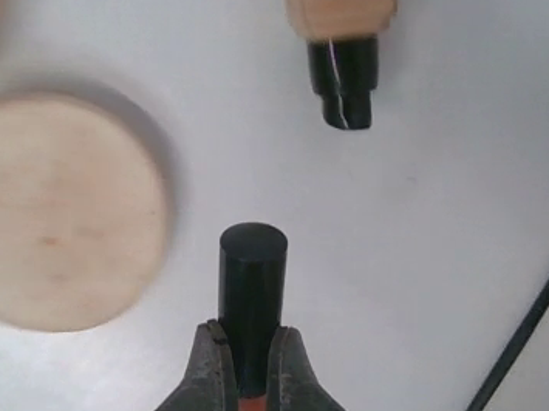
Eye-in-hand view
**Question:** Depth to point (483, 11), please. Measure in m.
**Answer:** Approx. 0.25 m

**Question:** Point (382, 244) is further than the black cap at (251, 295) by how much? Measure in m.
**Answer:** Approx. 0.15 m

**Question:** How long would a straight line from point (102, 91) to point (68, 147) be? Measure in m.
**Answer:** Approx. 0.02 m

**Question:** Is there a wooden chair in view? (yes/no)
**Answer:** No

